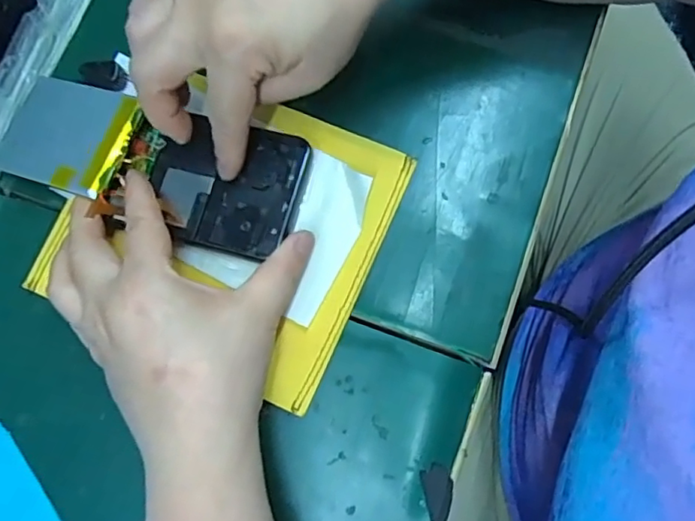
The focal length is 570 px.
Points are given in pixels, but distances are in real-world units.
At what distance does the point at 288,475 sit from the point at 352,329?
0.082 m

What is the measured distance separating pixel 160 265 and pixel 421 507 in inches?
6.83

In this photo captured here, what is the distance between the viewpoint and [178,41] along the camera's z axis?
10.06 inches

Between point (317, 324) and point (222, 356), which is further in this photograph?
point (317, 324)

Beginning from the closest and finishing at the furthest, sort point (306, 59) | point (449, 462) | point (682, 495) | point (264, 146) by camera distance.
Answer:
point (682, 495)
point (306, 59)
point (449, 462)
point (264, 146)

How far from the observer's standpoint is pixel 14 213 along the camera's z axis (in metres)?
0.335

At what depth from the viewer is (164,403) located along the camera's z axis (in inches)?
9.53

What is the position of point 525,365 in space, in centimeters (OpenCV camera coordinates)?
(12.7, 7.5, 40.5)

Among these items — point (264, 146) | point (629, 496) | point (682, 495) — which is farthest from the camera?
point (264, 146)

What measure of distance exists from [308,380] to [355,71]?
179mm

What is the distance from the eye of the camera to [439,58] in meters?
0.336

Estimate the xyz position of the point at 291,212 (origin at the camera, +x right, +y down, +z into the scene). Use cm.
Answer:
(-3.1, -2.6, 31.0)

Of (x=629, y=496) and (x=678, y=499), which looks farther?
(x=629, y=496)

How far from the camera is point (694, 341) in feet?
0.755

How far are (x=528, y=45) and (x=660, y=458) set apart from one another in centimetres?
23.8

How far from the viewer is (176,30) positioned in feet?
0.832

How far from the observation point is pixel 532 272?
0.539 meters

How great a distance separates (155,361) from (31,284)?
121mm

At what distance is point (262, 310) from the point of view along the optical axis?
0.880 ft

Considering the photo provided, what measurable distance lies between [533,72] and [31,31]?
0.300 metres

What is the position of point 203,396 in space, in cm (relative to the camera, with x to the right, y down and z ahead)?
(-6.1, 5.8, 24.2)

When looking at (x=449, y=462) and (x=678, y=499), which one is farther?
(x=449, y=462)

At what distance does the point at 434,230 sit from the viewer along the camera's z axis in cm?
31.2
